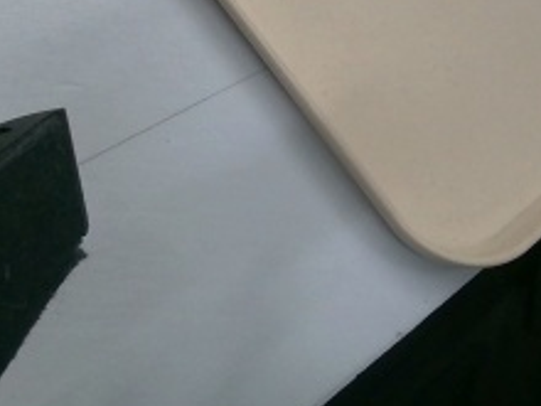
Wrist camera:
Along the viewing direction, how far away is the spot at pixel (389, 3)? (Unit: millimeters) About 217 millimeters.
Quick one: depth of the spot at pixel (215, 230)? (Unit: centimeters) Looks like 17.6 centimeters.
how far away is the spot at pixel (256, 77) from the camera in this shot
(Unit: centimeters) 19.9 centimeters.
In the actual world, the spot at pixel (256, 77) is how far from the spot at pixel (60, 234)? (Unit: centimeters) Looks like 13.0 centimeters.
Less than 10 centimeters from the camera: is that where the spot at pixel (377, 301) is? no
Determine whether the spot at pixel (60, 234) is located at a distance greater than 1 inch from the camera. yes
